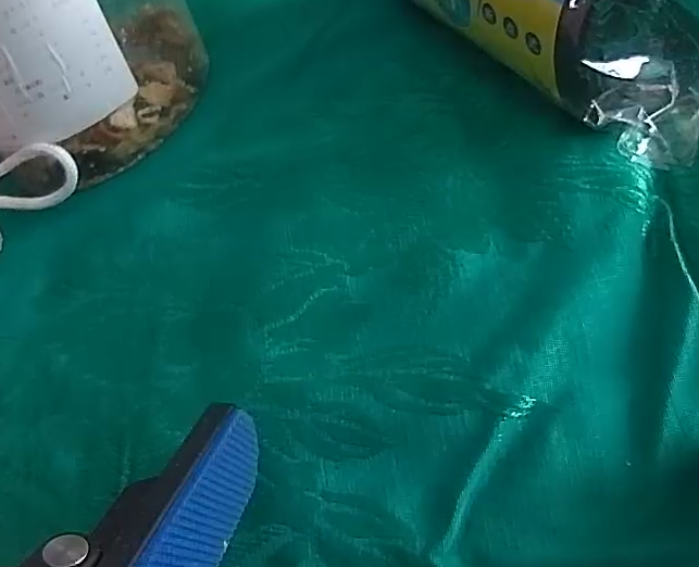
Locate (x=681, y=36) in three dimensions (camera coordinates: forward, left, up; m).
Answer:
(0.141, -0.080, 0.061)

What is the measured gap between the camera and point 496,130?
0.167m

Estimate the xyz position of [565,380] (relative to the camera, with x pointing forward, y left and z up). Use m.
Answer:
(0.123, -0.041, -0.019)

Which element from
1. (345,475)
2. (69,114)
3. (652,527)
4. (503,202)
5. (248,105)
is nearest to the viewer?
(652,527)

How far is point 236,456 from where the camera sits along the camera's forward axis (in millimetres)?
113

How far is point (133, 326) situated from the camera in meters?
0.161

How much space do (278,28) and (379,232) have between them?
0.346ft

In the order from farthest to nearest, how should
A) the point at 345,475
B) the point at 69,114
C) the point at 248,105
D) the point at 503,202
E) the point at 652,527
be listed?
the point at 248,105
the point at 69,114
the point at 503,202
the point at 345,475
the point at 652,527

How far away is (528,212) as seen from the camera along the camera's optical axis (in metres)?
0.149

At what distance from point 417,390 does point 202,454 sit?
4.7 centimetres

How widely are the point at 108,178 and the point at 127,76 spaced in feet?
0.107

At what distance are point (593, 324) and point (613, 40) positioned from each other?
6.5 centimetres

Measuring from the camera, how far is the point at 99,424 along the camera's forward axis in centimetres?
14.7

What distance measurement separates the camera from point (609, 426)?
0.115 meters

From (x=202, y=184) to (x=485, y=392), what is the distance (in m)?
0.101

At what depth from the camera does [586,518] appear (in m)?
0.107

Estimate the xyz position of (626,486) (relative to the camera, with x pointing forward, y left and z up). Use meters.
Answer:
(0.108, -0.048, -0.037)

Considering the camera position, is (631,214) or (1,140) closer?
(631,214)

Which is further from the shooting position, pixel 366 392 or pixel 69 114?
pixel 69 114

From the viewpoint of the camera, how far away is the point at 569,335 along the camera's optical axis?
0.129 m

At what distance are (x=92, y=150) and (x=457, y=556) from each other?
6.00 inches

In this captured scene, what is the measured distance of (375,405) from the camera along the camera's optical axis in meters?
0.132

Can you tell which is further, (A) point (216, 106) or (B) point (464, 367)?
(A) point (216, 106)
